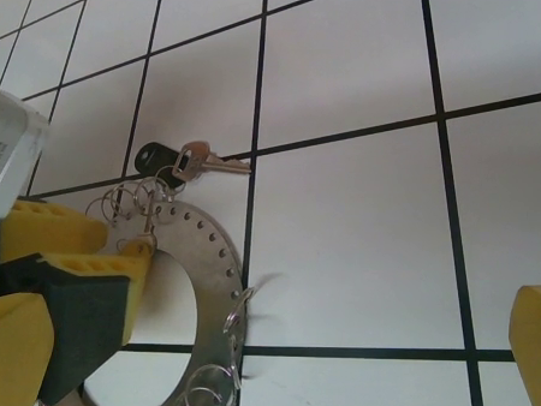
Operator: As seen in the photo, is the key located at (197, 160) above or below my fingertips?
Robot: The key located at (197, 160) appears above the fingertips in the photo.
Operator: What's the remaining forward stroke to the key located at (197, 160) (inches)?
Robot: 6.9 inches in the pointing direction.
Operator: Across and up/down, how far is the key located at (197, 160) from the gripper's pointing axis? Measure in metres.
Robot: Go 0.044 metres left and 0.062 metres down.
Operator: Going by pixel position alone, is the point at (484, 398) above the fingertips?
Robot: No.
